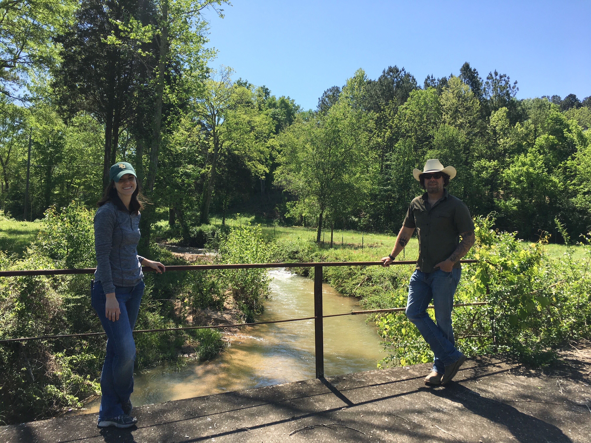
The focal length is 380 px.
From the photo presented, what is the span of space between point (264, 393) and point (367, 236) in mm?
31623

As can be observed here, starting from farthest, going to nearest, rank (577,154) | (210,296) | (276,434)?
1. (577,154)
2. (210,296)
3. (276,434)

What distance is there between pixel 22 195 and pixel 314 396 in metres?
51.6

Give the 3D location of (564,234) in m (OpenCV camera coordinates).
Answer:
(6.00, 0.30, 8.49)

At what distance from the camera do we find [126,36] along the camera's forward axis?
734 inches

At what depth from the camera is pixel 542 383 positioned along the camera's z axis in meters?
3.65

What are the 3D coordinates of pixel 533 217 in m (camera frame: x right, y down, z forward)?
(24.28, -0.43, 38.81)

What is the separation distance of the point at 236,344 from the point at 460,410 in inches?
310

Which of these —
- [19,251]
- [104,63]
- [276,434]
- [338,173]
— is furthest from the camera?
[338,173]

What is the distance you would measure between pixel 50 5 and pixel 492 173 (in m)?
41.0

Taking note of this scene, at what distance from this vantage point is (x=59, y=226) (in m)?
9.05

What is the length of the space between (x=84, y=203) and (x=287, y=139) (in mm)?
28747

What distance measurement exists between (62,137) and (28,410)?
40.5m

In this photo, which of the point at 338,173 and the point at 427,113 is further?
the point at 427,113

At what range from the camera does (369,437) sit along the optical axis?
261 centimetres

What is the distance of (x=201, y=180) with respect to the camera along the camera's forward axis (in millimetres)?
43031

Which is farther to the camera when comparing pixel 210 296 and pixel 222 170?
pixel 222 170

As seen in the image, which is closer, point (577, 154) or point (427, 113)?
point (577, 154)

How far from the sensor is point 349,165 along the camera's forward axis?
27969mm

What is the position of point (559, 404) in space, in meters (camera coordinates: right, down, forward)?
(2.25, 1.56, 3.24)

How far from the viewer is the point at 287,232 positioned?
120ft

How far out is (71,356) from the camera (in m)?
7.04

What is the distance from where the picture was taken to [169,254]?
19453 millimetres
